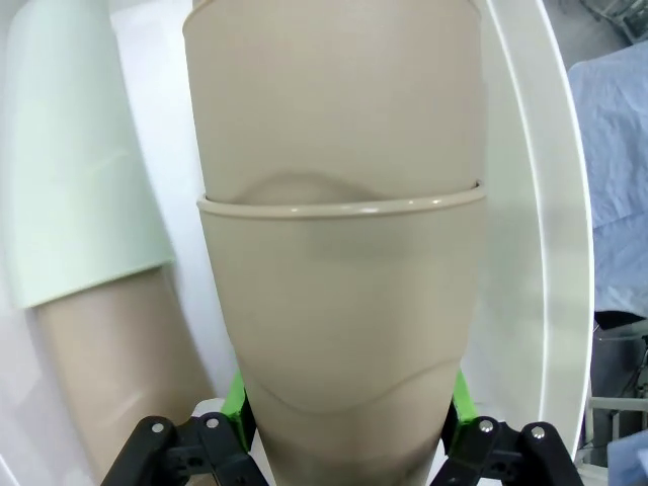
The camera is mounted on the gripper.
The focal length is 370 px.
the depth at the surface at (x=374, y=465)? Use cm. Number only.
8.9
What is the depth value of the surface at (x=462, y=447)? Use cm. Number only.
8.2
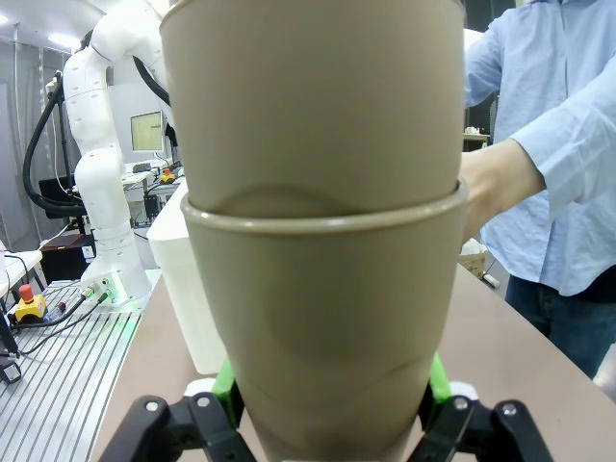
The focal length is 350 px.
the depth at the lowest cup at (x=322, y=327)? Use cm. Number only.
6.6
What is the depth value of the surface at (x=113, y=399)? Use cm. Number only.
35.1
